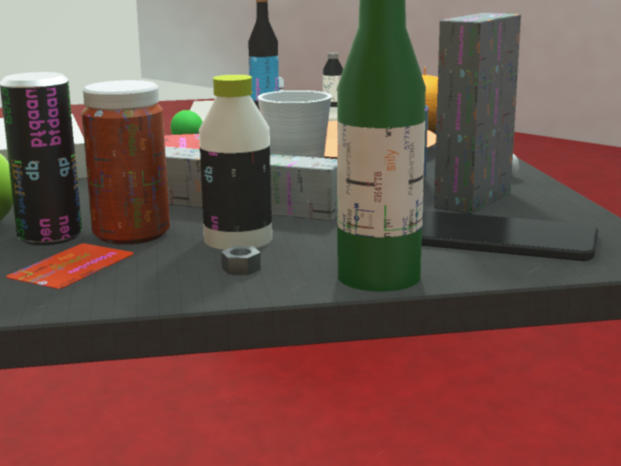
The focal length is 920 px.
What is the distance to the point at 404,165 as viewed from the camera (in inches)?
24.16

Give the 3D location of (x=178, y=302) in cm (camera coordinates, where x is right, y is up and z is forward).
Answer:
(-9.0, -4.8, 62.2)

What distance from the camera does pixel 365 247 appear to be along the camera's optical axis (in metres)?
0.630

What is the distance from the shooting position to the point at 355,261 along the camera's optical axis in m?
0.638

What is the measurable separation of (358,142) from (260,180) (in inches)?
5.10

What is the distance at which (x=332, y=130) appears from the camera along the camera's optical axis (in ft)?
3.674

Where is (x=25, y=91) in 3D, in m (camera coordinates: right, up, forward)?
(-0.219, 0.109, 0.699)

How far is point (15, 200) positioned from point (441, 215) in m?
0.352

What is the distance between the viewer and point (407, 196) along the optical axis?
62.2cm

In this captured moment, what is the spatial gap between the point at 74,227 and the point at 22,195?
0.162 ft

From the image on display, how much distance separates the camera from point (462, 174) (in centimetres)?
80.6

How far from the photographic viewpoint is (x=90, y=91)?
70.8 cm

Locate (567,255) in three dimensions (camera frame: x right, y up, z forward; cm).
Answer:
(19.4, -1.7, 69.4)

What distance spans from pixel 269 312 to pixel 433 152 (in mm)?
486

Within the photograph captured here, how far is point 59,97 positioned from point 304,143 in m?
0.245

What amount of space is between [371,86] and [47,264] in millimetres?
285

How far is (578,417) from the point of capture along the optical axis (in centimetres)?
180.2

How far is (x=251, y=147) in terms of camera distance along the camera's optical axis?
70.5 cm

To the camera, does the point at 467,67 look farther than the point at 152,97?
Yes
